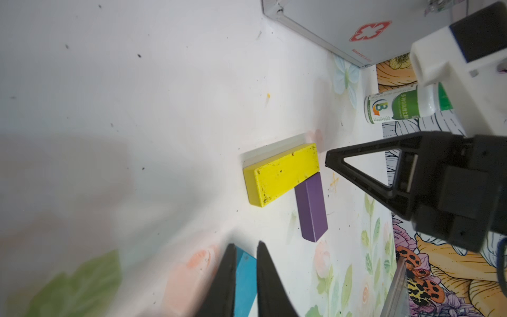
1. how far till the fingertips are even with the yellow block @ (277, 174)
(A) 6.1 cm
(B) 17.5 cm
(C) 8.7 cm
(D) 12.3 cm
A
2. quick check: the yellow block @ (277, 174) left or right of the tool tip
(A) left
(B) right
B
3. In the approach direction, what's the distance between the fingertips and the purple block @ (312, 217)?
(A) 11.4 cm
(B) 6.8 cm
B
4. Need the left-right offset of the purple block @ (312, 217) wrt the fingertips.
(A) 6.4 cm left
(B) 6.4 cm right
B
5. how much up/down does the arm need to go, in the end effector's frame, to face the yellow block @ (277, 174) straight on
0.8 cm up
